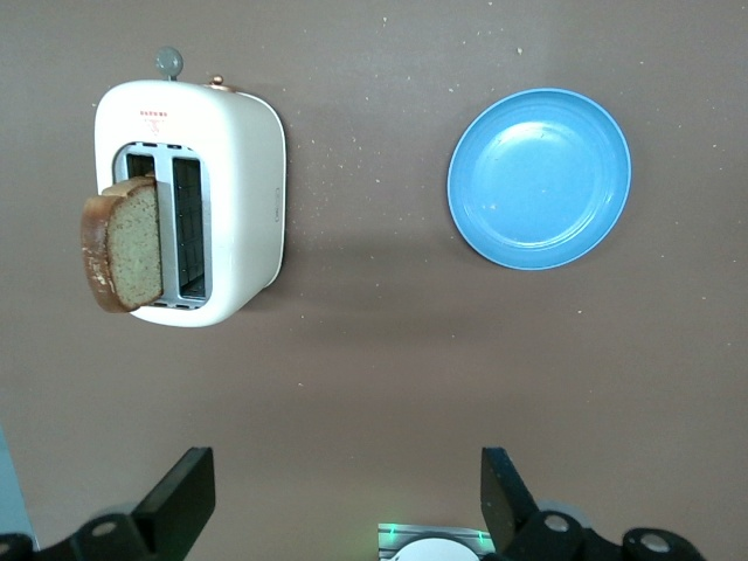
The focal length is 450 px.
Of the toasted bread slice and the blue plate located at column 539, row 181, the larger object in real life is the blue plate.
The vertical direction in the picture that takes the toasted bread slice to the toaster is up.
Horizontally in the image, the blue plate located at column 539, row 181 is, relative to the toasted bread slice, to the right.
from the camera's view, the toaster is, relative to the blue plate located at column 539, row 181, on the left.
toward the toasted bread slice, the camera-relative depth direction for the blue plate located at column 539, row 181: closer
